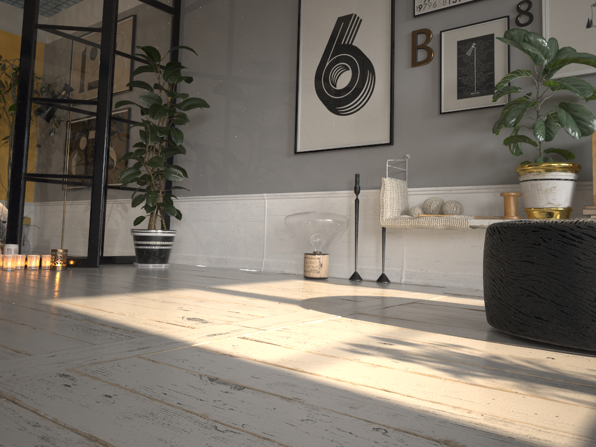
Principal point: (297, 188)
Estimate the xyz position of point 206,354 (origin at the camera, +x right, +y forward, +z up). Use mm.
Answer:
(-212, 1197, -387)

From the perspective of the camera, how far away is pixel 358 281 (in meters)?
3.28

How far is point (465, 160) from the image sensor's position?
10.1 feet

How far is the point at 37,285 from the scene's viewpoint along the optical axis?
8.36 feet

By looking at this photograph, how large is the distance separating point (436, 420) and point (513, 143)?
228cm

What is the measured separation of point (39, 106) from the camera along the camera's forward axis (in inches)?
148

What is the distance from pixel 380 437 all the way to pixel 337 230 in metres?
2.53

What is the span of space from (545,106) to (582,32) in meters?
0.42

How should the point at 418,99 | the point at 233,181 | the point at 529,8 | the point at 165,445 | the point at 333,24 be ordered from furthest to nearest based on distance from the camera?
1. the point at 233,181
2. the point at 333,24
3. the point at 418,99
4. the point at 529,8
5. the point at 165,445

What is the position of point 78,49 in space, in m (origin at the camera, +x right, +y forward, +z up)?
(-1.63, 3.82, 1.03)

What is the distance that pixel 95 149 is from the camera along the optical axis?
3754 millimetres

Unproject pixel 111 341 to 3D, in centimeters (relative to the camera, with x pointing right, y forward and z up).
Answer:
(-48, 131, -39)

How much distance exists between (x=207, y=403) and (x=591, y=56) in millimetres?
2442

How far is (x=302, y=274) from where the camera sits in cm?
370

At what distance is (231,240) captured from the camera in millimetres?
4228

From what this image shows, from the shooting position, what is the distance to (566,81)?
2.43m

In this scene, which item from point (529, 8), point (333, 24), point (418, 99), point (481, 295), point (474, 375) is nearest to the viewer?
point (474, 375)

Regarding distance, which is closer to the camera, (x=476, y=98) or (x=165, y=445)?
(x=165, y=445)

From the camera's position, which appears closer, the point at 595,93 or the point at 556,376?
the point at 556,376

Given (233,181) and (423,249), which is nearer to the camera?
(423,249)

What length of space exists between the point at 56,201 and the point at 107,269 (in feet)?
2.01

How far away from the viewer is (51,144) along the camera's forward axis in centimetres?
374

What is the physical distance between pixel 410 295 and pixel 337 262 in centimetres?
107
